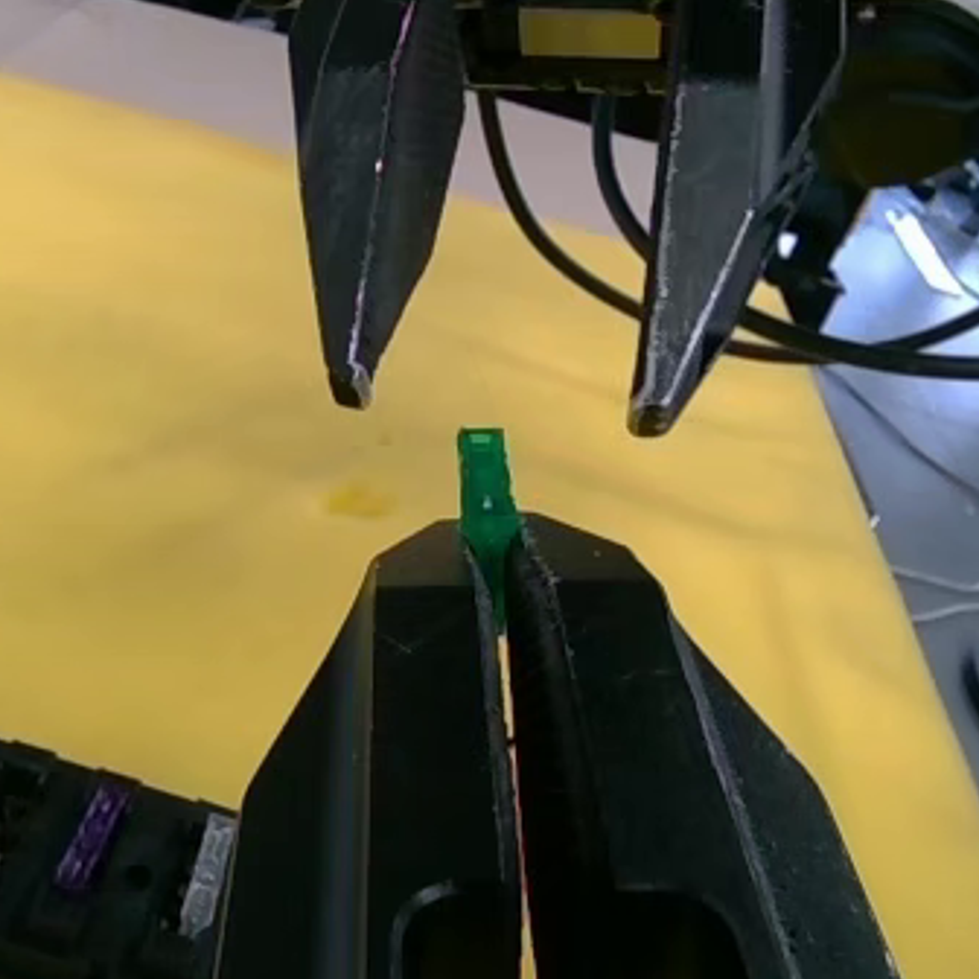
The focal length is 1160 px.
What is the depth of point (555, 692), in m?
0.071
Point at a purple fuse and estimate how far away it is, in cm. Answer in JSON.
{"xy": [106, 808], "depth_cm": 18.1}
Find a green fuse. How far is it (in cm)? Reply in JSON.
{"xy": [488, 517], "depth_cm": 9.2}
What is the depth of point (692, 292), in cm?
9.9
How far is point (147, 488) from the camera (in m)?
0.299
